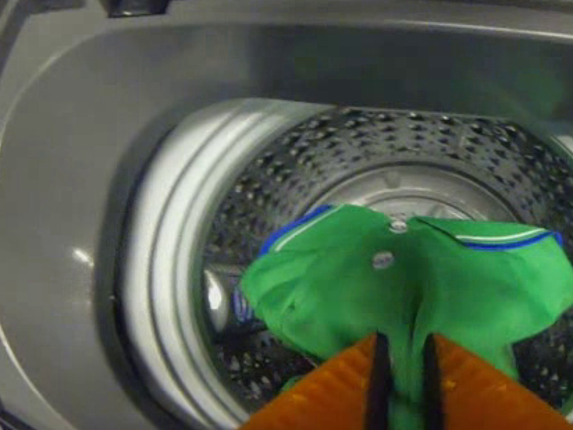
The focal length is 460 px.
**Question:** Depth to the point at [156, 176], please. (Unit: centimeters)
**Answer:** 22.0

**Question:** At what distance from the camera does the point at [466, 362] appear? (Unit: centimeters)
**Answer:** 12.2

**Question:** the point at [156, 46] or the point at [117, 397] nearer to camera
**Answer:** point at [156, 46]

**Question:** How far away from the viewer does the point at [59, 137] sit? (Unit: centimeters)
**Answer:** 18.0

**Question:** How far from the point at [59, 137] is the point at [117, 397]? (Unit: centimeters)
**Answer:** 13.0

